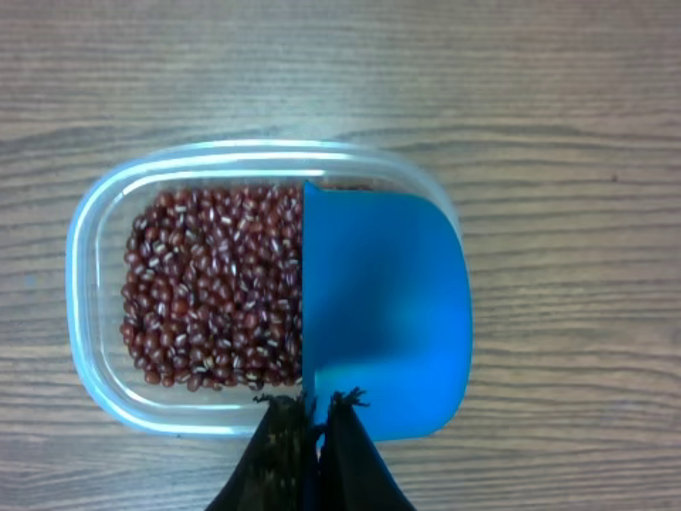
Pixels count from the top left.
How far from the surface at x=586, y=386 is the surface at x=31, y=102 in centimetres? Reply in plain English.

35.1 centimetres

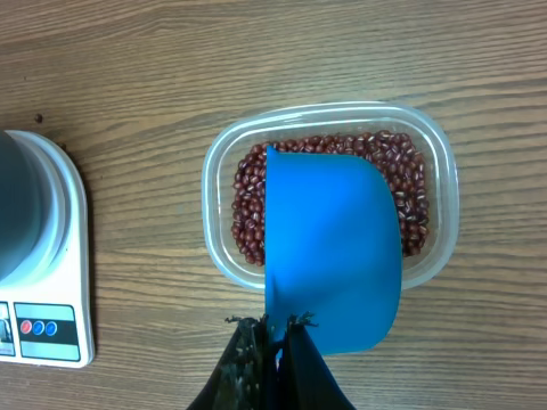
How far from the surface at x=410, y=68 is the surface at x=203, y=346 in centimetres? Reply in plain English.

29.0 centimetres

